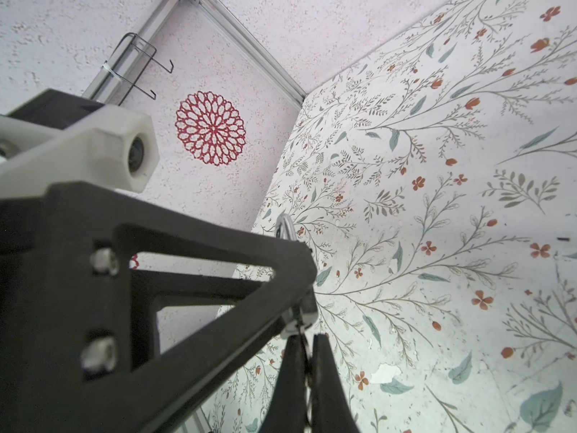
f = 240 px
the surface at (456, 109) depth estimate ... 27.7 cm
depth of the surface at (352, 372) ... 24.9 cm
sensor-to-surface at (499, 226) distance ... 19.5 cm
closest to lens, the surface at (350, 362) or the surface at (170, 205) ... The surface at (350, 362)
the surface at (361, 141) observed depth ... 39.5 cm
